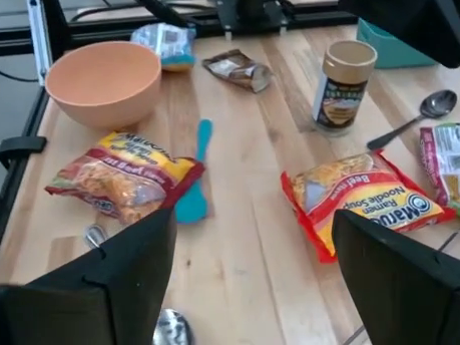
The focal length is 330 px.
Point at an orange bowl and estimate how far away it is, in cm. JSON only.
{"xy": [103, 78], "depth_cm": 47.3}
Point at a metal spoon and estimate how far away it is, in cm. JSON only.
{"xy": [438, 104], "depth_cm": 45.5}
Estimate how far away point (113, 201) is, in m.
0.335
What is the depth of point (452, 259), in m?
0.069
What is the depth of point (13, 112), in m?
1.820
